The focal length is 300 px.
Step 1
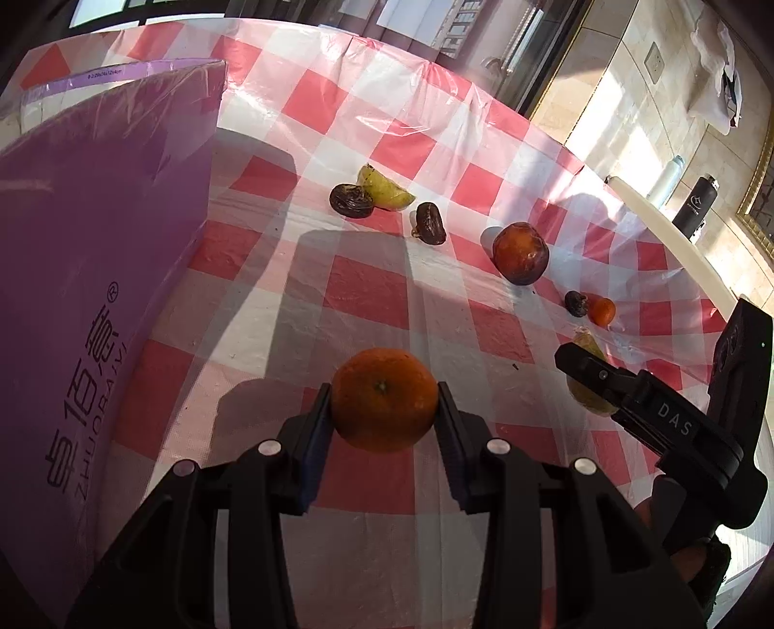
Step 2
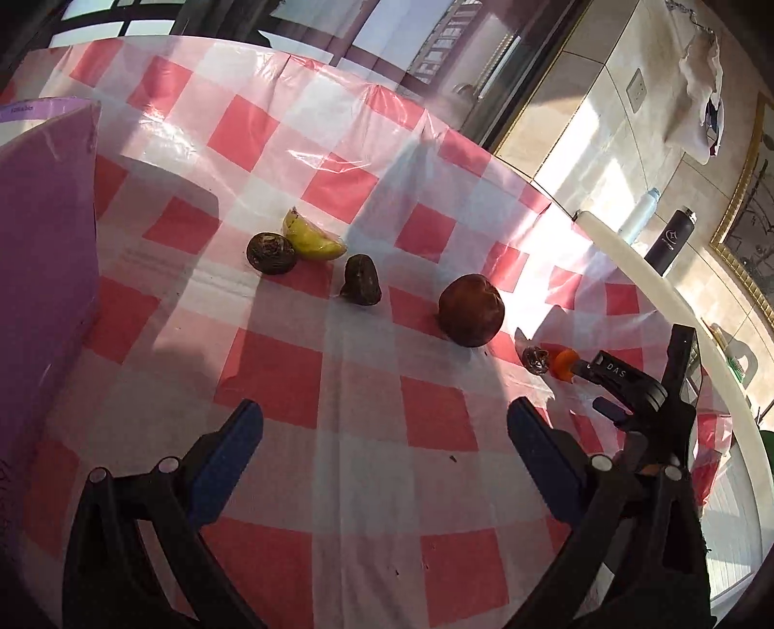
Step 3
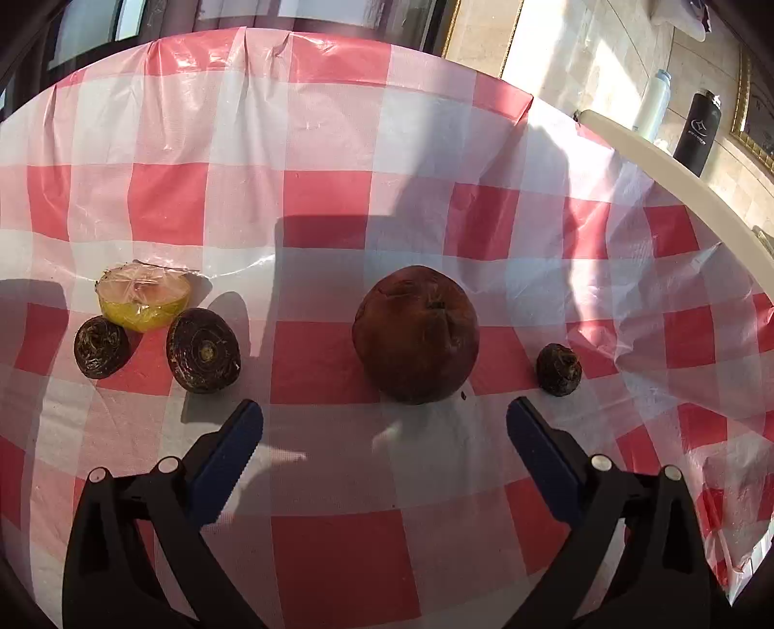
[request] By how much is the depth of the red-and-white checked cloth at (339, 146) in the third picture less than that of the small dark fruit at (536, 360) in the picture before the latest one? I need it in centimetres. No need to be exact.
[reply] 15 centimetres
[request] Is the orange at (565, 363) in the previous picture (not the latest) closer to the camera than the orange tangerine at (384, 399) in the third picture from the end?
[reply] No
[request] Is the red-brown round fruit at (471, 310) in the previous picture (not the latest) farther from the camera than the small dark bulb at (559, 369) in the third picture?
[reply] Yes
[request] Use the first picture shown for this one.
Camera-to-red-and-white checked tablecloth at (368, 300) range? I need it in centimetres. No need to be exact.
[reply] 19 centimetres
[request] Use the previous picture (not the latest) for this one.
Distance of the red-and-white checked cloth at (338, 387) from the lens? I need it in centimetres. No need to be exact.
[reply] 18 centimetres
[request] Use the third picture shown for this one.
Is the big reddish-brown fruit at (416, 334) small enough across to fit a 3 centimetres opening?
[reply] No
